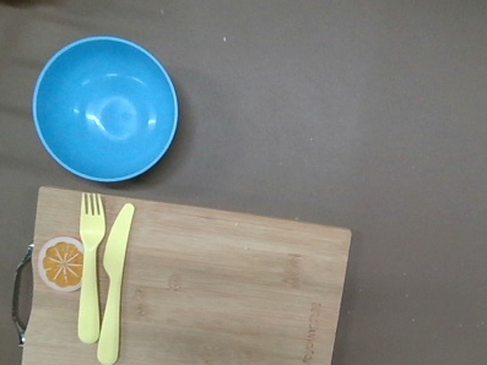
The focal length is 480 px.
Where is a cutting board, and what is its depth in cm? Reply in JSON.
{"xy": [232, 293], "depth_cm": 51.0}
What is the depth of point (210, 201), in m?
0.513
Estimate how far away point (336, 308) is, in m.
0.517
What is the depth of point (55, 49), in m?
0.491
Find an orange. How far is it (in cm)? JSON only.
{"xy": [60, 256], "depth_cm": 49.5}
